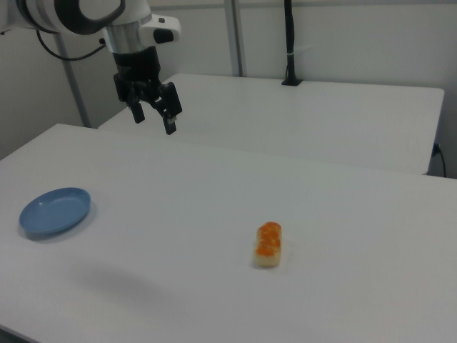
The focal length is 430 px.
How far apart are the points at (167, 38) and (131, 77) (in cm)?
9.4
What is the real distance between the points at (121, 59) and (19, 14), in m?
0.165
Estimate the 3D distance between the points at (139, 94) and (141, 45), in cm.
11.3
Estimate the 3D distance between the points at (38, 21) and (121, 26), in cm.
12.1
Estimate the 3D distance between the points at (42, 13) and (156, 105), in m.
0.241
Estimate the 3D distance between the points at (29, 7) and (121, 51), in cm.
14.9
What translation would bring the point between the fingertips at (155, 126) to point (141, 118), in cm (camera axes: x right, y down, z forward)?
-3.2, -1.7, 2.4
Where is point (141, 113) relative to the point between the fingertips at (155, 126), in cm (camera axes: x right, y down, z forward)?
-3.2, -2.7, 1.9
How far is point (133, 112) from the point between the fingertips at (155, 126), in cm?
5.1
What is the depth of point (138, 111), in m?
0.872
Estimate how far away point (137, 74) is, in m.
0.754
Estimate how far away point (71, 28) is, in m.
0.623
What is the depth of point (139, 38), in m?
0.716
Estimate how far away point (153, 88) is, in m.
0.777
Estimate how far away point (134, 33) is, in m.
0.708
